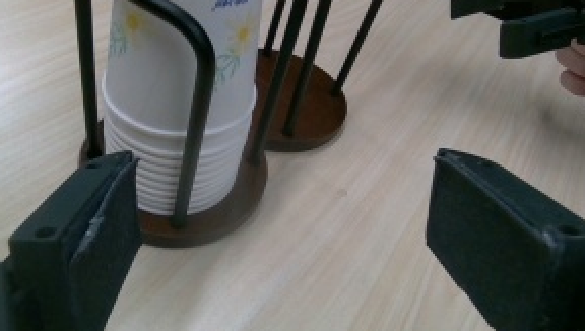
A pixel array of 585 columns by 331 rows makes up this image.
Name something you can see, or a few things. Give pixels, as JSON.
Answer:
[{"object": "holder", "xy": [309, 110]}, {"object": "cups", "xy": [187, 59]}]

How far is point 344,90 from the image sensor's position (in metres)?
0.362

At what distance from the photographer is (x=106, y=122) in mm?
204

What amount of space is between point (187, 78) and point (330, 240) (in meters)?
0.127

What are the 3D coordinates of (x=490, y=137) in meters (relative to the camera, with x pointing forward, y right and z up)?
(0.365, 0.154, 0.023)

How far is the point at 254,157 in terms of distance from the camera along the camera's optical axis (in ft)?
0.845

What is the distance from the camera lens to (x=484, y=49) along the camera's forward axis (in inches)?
18.78

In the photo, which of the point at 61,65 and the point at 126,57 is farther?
the point at 61,65

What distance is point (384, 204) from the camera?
0.284 metres

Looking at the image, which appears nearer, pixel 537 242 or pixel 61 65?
pixel 537 242

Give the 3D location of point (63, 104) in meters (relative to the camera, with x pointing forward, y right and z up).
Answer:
(0.269, -0.148, 0.039)

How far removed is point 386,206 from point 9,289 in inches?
9.65

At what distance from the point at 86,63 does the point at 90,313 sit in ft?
0.479

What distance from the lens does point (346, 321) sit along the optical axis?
0.724 feet

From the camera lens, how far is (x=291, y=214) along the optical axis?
0.258m

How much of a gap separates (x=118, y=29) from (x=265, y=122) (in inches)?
3.69

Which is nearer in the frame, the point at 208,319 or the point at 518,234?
the point at 518,234

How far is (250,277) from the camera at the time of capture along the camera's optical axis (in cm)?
22.3
